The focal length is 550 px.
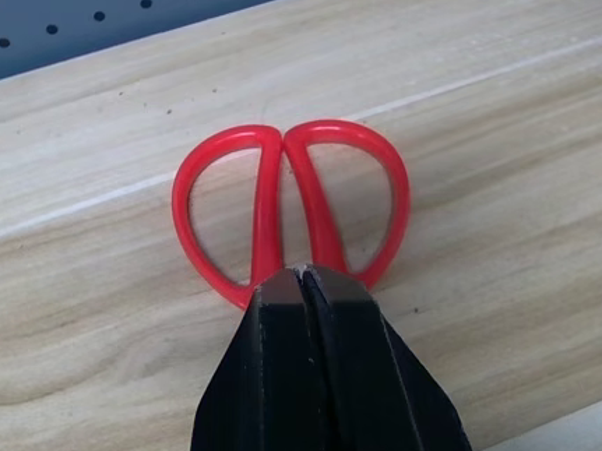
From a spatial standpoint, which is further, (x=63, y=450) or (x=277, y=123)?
(x=277, y=123)

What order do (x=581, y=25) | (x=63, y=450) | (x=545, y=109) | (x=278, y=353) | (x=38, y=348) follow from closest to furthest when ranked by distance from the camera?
(x=278, y=353)
(x=63, y=450)
(x=38, y=348)
(x=545, y=109)
(x=581, y=25)

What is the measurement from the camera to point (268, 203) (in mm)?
210

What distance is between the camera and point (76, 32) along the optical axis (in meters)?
0.286

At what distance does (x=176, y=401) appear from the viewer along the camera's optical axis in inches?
6.50

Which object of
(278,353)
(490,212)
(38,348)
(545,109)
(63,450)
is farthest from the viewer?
(545,109)

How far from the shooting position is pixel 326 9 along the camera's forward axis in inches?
11.53

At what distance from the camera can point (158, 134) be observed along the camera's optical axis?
239 millimetres

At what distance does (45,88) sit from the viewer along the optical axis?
10.38 inches

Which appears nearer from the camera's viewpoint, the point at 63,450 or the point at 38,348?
the point at 63,450

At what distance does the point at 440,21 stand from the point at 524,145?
0.090 metres

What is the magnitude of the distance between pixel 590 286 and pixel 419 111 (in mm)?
98

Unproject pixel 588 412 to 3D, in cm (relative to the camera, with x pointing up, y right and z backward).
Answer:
(-5.3, 8.1, -16.2)

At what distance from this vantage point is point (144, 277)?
0.194 m

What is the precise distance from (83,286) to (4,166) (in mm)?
82

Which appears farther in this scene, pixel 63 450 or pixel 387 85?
pixel 387 85

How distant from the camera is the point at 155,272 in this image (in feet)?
0.639

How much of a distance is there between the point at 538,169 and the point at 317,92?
0.097 metres

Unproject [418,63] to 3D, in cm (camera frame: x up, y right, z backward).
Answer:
(7.4, 5.3, -26.1)

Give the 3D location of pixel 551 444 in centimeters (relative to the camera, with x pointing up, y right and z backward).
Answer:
(-6.1, 6.9, -15.7)

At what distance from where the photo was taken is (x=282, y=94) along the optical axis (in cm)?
25.3

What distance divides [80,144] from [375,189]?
0.130 m

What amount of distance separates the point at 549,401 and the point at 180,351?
0.112 m
